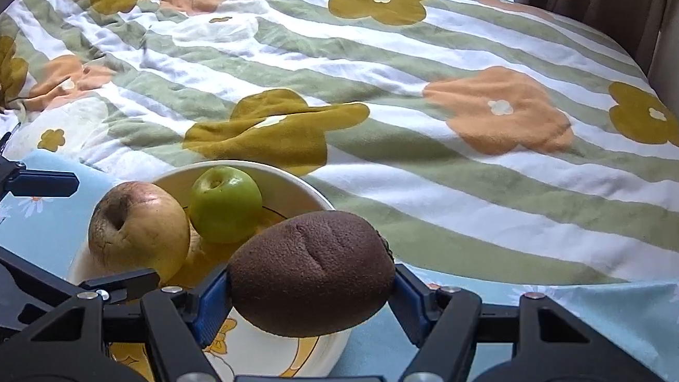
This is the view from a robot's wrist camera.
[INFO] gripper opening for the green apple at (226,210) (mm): 49
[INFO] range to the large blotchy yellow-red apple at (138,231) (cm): 21.7
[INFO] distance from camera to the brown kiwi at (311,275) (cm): 11.4
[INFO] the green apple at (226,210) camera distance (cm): 24.8
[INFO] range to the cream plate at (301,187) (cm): 27.0
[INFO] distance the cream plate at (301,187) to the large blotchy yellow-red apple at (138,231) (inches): 4.5
